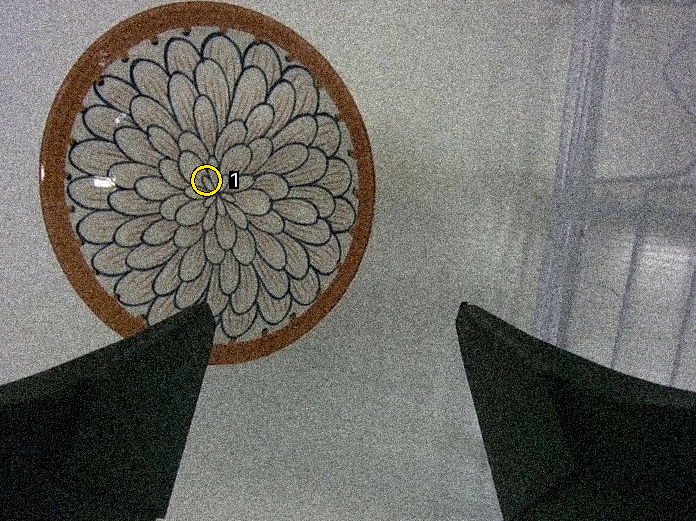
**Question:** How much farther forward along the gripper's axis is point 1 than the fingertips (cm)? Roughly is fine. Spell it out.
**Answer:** thirteen centimetres

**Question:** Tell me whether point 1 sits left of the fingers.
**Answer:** yes

